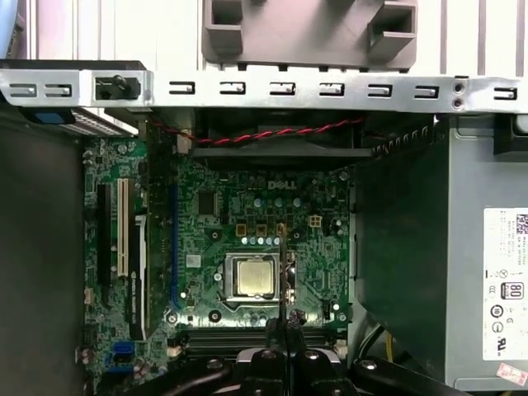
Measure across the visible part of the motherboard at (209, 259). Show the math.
Actual size ≈ 24.4 cm
Edges: (85, 258), (349, 261)
Size in the image = √((349 − 85)² + (261 − 258)²) = 264 px
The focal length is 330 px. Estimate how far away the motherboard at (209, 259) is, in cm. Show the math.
Distance from the camera = focal length × actual size ÷ size in the image = 330 × 24.4 ÷ 264 = 30.5 cm
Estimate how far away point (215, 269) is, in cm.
30.2
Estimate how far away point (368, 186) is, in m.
0.28
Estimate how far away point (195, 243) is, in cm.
30.1
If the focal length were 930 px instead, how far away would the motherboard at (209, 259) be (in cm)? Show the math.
Distance from the camera = focal length × actual size ÷ size in the image = 930 × 24.4 ÷ 264 = 86.0 cm
